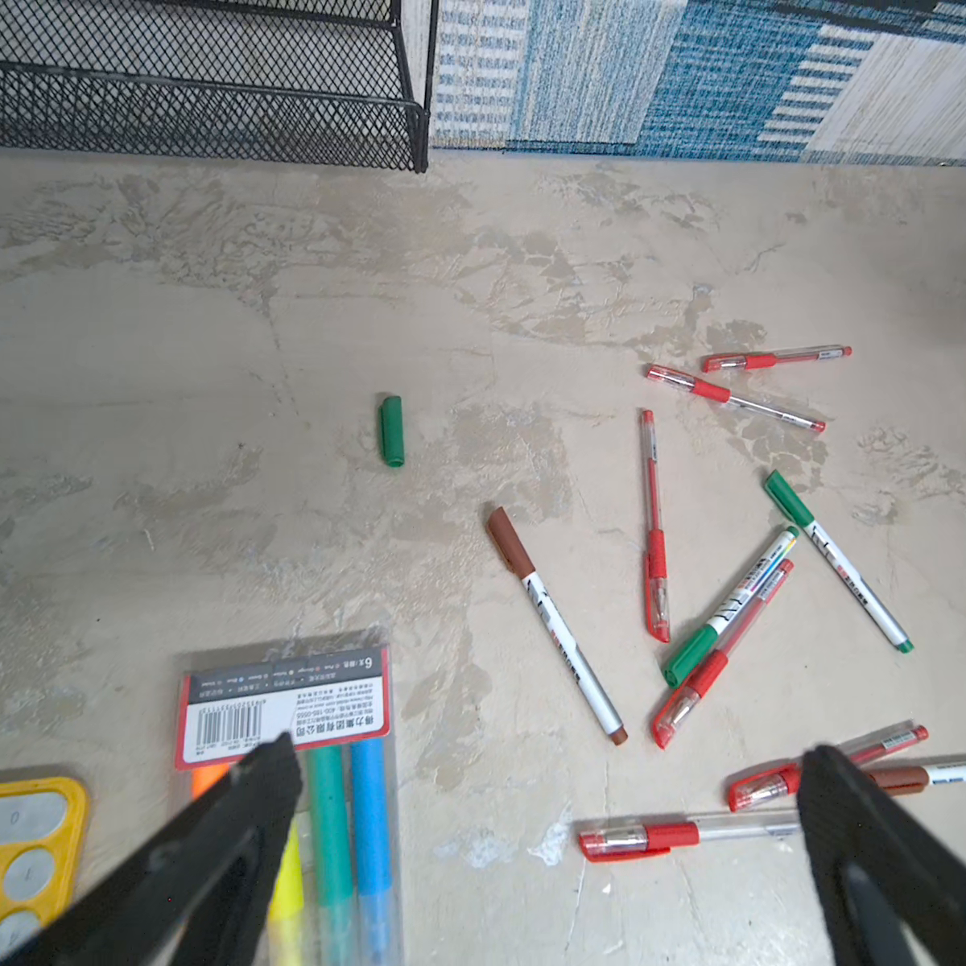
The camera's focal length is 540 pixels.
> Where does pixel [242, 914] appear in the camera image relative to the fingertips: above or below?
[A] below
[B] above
[A] below
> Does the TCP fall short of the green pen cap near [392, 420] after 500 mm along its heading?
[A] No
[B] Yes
[A] No
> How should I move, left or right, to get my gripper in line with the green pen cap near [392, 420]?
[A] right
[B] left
[B] left
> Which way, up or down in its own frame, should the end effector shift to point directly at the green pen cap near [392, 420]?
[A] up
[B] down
[B] down
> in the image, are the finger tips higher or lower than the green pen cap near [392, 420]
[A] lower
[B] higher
[A] lower
